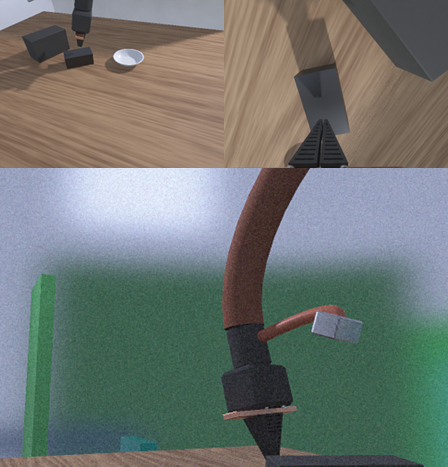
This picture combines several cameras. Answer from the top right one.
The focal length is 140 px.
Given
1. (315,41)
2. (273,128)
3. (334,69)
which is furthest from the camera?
(273,128)

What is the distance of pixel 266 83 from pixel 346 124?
0.12 meters

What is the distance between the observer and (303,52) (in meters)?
0.17

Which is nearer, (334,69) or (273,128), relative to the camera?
(334,69)

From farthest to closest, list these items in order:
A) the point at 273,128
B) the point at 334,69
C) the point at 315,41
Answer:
the point at 273,128, the point at 315,41, the point at 334,69

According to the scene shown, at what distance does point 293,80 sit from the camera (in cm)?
18.6

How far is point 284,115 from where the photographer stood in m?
0.20

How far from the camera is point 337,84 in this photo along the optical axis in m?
0.15

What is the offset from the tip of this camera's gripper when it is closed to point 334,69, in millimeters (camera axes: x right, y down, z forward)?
(12, -55, 3)

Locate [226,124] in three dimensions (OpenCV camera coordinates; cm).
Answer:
(-16.5, 6.1, 20.7)

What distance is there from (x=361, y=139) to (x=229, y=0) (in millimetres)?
252

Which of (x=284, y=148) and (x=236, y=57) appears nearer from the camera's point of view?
(x=236, y=57)

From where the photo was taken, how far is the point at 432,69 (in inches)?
4.23

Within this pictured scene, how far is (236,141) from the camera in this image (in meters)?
0.22

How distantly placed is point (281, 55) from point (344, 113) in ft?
0.35

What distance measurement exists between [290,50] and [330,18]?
6.3 centimetres

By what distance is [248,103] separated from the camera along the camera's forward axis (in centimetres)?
19.7

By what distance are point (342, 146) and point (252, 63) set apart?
0.18 metres

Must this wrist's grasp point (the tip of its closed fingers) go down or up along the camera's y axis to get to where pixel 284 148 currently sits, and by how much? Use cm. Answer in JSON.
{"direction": "down", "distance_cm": 6.2}

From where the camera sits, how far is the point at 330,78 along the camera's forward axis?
148 millimetres

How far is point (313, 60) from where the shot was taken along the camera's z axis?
0.18 m

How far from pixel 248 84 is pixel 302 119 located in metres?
0.09

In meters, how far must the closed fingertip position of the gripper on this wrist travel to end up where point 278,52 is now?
0.11

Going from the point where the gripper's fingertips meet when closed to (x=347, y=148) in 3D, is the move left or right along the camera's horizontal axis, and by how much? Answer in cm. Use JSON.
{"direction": "right", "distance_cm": 3.1}

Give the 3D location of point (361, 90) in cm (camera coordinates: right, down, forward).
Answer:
(3.5, 0.9, 19.1)

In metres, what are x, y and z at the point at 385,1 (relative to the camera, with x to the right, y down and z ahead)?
(0.034, -0.056, 0.094)

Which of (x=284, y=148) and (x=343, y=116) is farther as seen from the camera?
(x=284, y=148)
